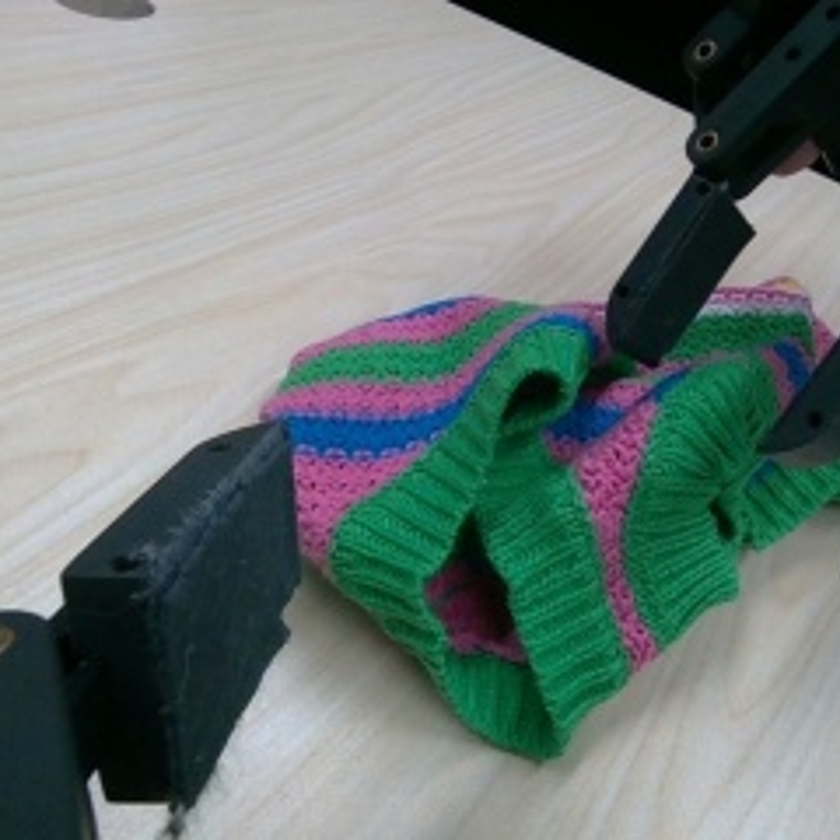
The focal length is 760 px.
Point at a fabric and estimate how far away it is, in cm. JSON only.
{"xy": [540, 491], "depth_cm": 16.0}
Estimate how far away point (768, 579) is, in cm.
22.0
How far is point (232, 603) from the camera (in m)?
0.082
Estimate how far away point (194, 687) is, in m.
0.073
